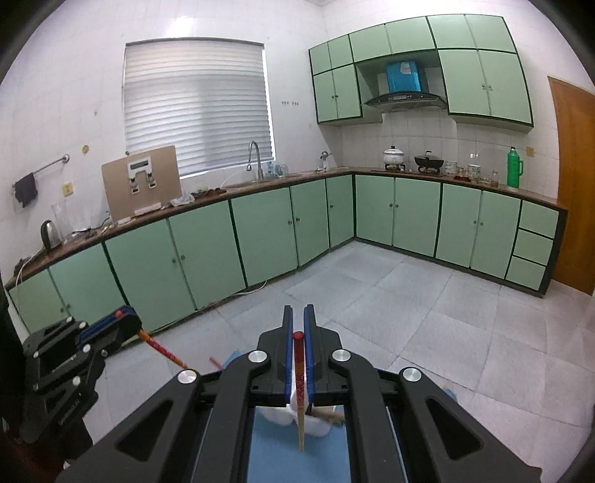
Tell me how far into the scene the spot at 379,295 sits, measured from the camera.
1.56 metres

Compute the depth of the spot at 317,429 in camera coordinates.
0.31 metres

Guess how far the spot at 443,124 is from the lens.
1.72 metres

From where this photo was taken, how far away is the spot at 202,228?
1.37 metres

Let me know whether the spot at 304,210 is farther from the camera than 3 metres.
no

